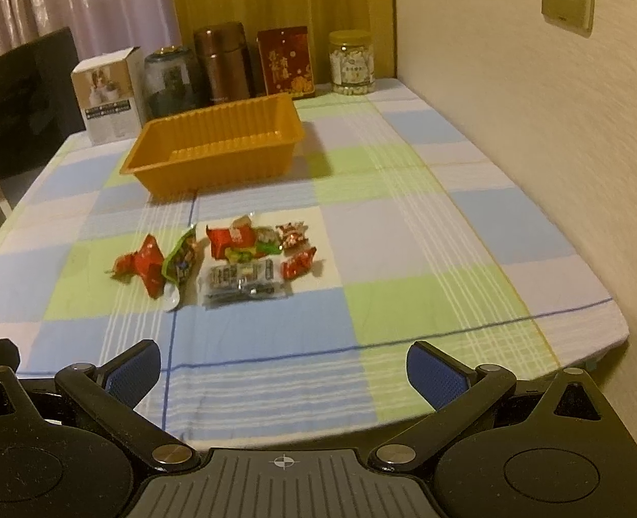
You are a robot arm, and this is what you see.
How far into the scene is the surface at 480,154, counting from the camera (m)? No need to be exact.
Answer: Roughly 0.58 m.
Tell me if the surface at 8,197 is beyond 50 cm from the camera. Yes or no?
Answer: yes
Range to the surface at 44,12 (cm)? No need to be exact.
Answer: It's about 112 cm away.
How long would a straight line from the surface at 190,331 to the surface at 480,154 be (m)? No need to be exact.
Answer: Just about 0.51 m.
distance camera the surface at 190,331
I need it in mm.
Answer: 353 mm from the camera.
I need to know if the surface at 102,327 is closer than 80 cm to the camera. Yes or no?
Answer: yes
